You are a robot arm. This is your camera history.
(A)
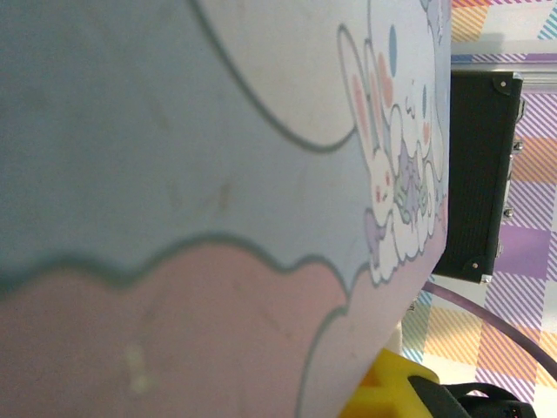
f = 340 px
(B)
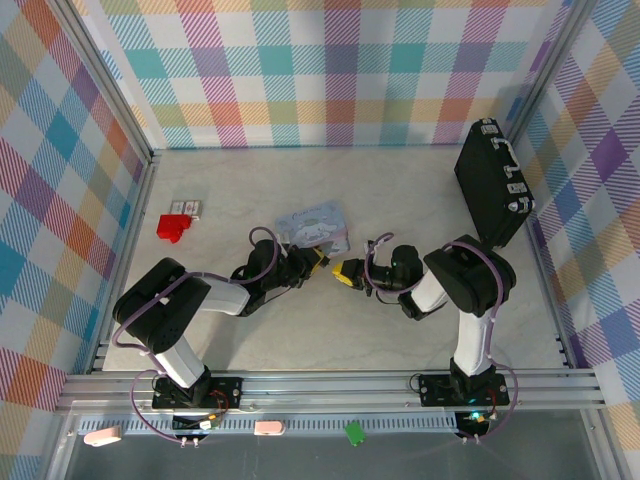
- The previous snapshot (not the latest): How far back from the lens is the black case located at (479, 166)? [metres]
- Somewhere near 0.466 m.
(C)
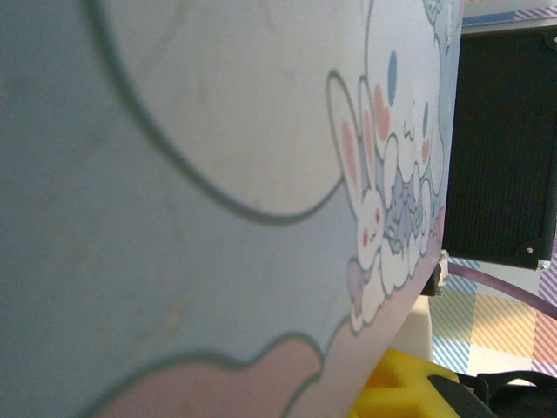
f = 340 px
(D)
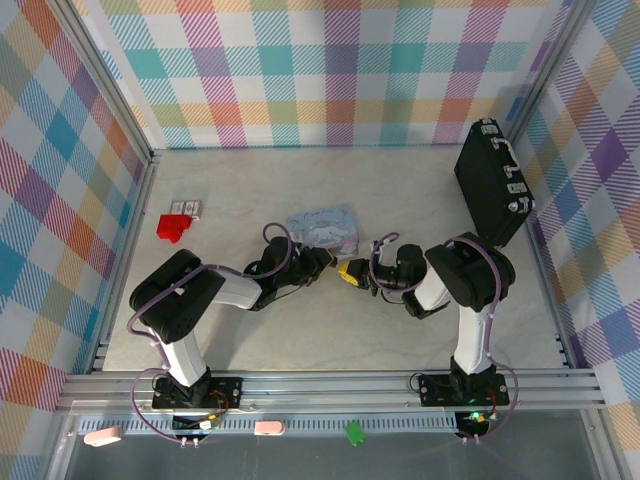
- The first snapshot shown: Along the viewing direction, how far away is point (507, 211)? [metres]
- Around 0.462 m.
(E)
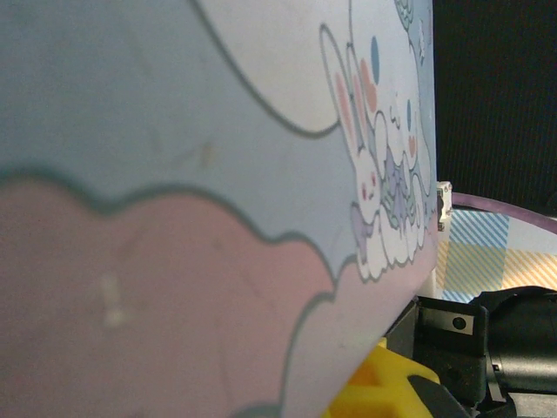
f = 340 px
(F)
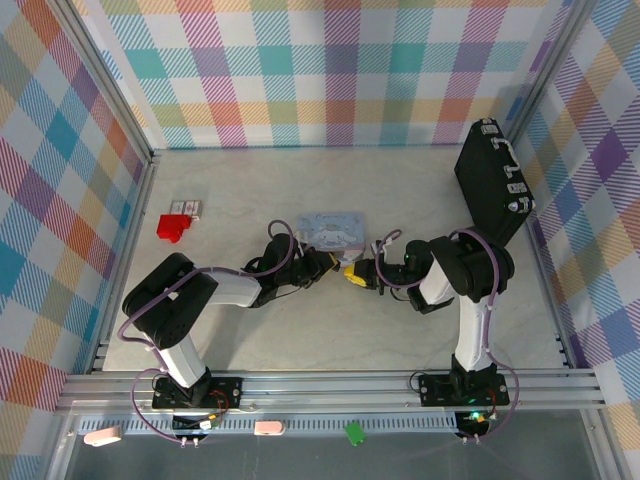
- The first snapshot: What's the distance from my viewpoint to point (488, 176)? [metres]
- 0.461 m.
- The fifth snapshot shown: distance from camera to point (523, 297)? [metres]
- About 0.207 m.
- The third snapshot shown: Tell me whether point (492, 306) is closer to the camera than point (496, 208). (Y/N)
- N
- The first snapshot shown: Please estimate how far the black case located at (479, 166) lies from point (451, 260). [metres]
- About 0.135 m apart.
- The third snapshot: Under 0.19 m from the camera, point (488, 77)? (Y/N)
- N
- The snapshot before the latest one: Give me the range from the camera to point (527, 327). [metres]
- It's about 0.197 m away.
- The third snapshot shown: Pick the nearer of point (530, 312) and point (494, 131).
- It's point (494, 131).
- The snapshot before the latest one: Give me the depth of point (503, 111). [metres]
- Roughly 0.399 m.
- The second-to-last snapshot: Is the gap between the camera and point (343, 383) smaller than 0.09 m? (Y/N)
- Y
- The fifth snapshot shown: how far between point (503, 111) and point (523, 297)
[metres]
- roughly 0.283 m
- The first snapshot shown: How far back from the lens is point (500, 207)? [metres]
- It's roughly 0.456 m from the lens.
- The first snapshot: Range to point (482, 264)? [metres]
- 0.453 m or so.
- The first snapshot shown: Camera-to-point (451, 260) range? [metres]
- Maybe 0.468 m.
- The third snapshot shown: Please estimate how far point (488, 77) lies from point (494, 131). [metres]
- ~0.071 m
